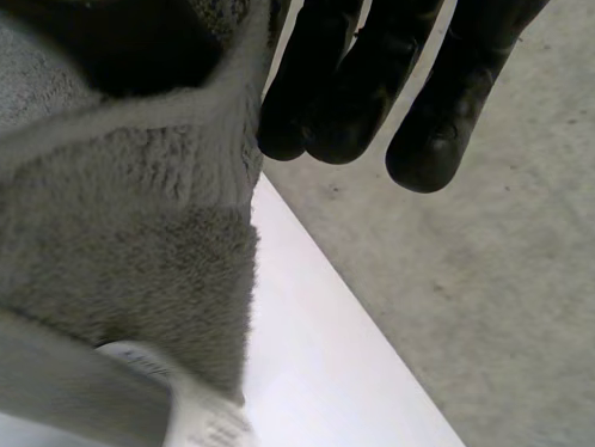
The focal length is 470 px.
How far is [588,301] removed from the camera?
0.595m

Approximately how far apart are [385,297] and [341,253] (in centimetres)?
9.0

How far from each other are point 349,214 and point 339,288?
4.32 inches

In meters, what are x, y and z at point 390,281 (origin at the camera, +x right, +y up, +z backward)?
(0.133, -0.083, -0.695)

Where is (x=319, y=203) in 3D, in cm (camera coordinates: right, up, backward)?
(3.3, 3.1, -72.6)

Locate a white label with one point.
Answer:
(210,441)

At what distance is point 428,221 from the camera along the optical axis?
0.662m

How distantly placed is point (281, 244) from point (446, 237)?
0.226m

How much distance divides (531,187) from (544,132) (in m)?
0.070

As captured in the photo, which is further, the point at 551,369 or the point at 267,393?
the point at 551,369

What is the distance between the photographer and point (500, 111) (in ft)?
1.988

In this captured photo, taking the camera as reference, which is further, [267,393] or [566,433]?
[566,433]

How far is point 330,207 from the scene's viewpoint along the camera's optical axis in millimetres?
719

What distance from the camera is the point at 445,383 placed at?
2.233 feet

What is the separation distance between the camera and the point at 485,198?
62.7 centimetres

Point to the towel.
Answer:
[103, 239]

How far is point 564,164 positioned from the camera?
0.585 meters

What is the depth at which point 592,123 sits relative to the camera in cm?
56.7
